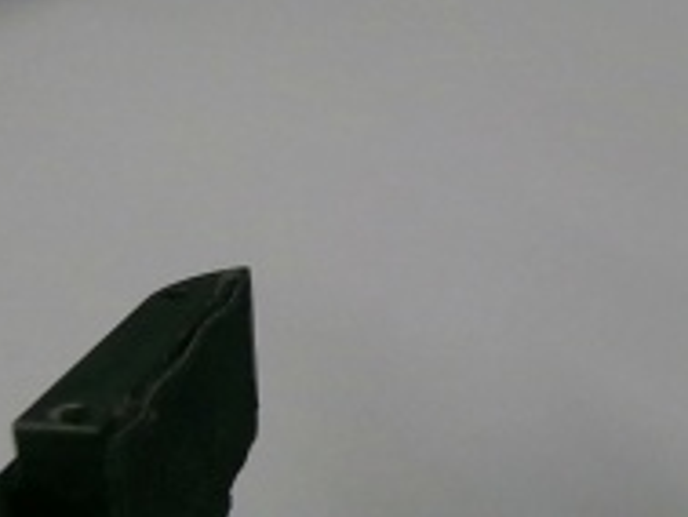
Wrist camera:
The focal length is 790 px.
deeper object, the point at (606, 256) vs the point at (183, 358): The point at (606, 256)
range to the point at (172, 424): 7.8 centimetres
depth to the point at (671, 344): 22.3 centimetres
